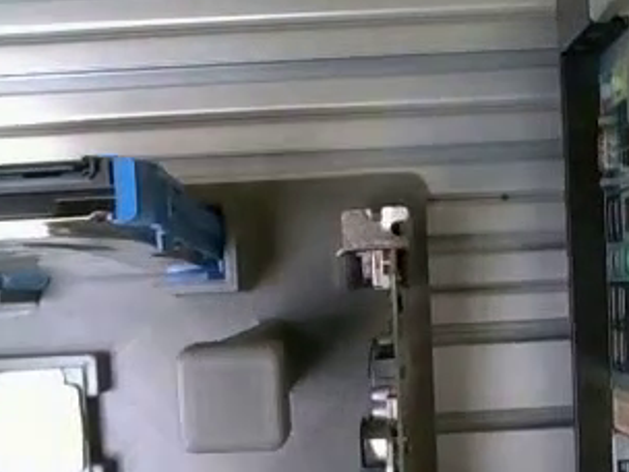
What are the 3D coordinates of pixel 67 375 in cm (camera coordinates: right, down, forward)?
(-10.5, 6.0, 34.6)

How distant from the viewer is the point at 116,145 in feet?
1.21

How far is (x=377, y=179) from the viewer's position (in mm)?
359

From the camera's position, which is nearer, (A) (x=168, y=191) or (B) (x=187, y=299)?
(A) (x=168, y=191)

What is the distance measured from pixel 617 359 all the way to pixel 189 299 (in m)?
0.18

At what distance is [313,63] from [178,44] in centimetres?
5.9

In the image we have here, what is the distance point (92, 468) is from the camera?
0.34m

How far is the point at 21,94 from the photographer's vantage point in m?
0.37

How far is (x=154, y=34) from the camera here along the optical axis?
371mm

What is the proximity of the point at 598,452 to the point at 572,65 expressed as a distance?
0.538 ft

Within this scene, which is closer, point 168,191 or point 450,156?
point 168,191

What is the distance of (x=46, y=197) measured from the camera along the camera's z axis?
211mm

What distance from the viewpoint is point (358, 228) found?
23.5 cm

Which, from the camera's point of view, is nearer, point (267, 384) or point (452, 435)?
point (267, 384)

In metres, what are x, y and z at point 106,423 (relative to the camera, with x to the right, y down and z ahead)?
(-0.091, 0.082, 0.353)

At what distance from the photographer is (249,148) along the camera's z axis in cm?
36.5

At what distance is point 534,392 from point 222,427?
0.18m
